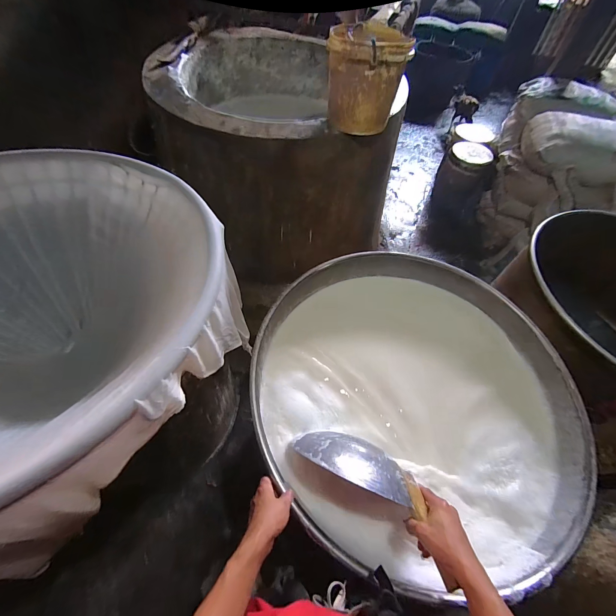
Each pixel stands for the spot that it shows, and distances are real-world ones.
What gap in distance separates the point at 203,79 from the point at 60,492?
77.85 inches

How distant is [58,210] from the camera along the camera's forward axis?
901 millimetres

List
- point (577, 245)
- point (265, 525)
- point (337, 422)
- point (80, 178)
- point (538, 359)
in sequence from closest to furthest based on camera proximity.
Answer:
point (265, 525) < point (337, 422) < point (538, 359) < point (80, 178) < point (577, 245)

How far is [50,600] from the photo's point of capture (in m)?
0.971

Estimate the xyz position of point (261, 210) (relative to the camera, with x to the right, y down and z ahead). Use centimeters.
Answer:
(-21.1, -44.0, 134.5)

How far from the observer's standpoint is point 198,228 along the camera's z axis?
729mm

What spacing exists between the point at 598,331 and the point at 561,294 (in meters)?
0.245

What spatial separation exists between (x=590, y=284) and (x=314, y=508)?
1.692 m

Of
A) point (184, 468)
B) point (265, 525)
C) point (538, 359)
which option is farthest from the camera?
point (184, 468)

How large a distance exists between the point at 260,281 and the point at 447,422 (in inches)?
41.59

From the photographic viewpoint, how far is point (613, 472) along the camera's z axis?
29.56 inches

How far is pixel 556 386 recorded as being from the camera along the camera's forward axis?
0.751 m

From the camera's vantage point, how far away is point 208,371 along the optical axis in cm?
62.5

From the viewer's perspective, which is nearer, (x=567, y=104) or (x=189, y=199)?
(x=189, y=199)

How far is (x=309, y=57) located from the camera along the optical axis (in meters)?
1.847

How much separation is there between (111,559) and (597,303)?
91.50 inches

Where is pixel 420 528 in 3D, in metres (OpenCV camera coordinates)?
(0.181, 0.355, 0.479)

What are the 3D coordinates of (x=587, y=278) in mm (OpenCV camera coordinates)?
(1359, -145, 1449)

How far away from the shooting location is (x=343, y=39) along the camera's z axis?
3.087 feet

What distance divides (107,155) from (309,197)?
29.17 inches

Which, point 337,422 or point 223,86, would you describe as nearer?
point 337,422

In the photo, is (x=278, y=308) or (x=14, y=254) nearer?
(x=278, y=308)

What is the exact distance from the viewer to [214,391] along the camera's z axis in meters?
1.019
